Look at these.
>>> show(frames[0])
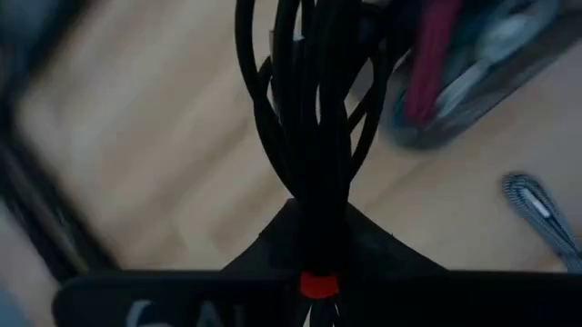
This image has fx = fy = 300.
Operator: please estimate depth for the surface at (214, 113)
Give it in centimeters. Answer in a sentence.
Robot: It's 32.5 centimeters away.
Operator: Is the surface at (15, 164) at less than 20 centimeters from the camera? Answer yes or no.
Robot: no
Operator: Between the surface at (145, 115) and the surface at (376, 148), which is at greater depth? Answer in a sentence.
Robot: The farther one is the surface at (145, 115).
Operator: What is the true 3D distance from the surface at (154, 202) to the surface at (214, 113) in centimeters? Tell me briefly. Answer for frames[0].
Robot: About 13.4 centimeters.
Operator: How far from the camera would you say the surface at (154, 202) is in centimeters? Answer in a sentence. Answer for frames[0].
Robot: It's 35.4 centimeters away.
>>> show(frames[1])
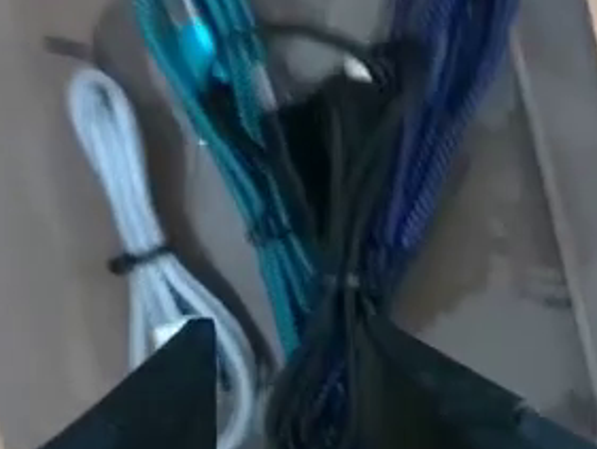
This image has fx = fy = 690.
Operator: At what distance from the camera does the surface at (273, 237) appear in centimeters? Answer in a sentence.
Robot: Its depth is about 19.2 centimeters.
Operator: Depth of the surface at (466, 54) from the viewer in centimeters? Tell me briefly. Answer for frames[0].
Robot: Looks like 22.6 centimeters.
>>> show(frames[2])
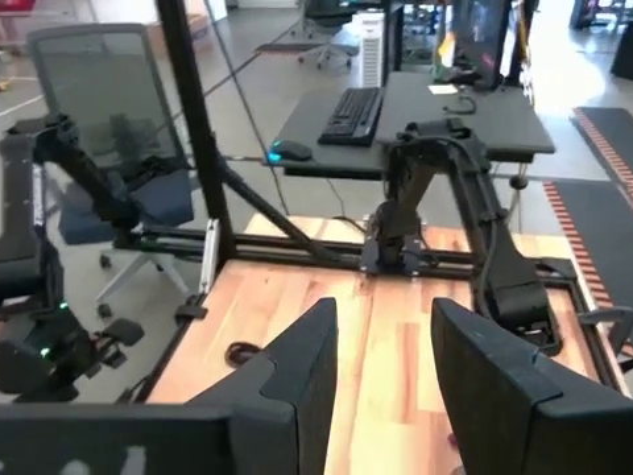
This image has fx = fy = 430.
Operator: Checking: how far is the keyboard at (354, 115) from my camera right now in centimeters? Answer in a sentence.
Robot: The keyboard at (354, 115) sits about 138.1 centimeters away.
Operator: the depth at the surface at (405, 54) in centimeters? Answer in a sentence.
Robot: Its depth is about 372.7 centimeters.
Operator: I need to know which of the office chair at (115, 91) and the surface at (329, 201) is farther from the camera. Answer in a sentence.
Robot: It would be the surface at (329, 201).
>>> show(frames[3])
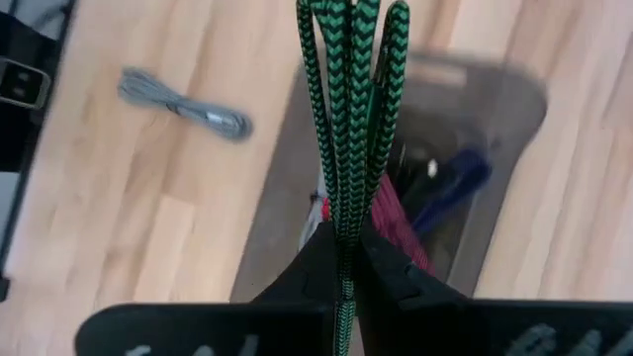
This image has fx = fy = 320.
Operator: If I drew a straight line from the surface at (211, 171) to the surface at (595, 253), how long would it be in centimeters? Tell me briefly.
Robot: Approximately 30.9 centimeters.
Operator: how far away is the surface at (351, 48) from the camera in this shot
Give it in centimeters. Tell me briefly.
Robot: 6.6 centimeters or so.
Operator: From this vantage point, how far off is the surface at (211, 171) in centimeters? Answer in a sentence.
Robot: The depth is 30.9 centimeters.
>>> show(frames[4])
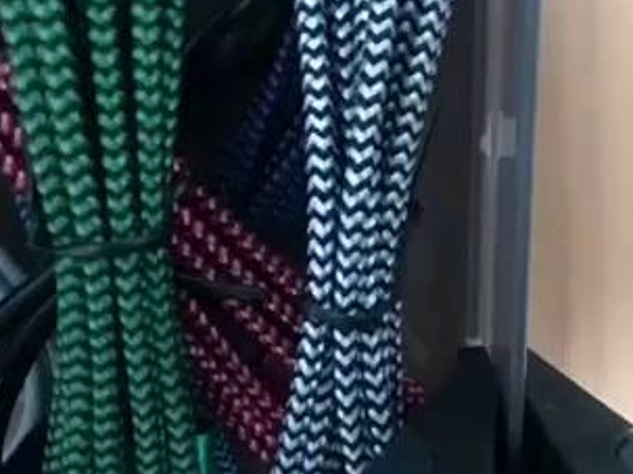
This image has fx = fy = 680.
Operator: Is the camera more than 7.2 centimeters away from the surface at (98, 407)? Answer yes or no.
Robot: yes
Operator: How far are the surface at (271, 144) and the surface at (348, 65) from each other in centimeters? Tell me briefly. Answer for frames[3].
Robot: Approximately 22.8 centimeters.
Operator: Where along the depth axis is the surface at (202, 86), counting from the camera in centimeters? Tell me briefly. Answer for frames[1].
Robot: 19.0 centimeters or so.
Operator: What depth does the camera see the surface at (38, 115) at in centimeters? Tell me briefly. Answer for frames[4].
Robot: 9.8 centimeters.
